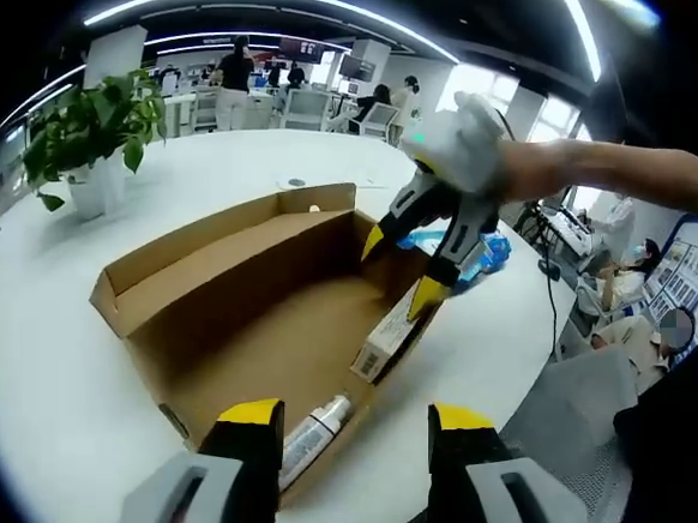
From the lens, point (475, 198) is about 0.20m away.
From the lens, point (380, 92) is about 2.57m away.
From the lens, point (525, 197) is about 0.20m away.
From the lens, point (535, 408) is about 0.24m away.
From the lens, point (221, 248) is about 0.27m away.
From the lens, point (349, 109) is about 2.98m away.
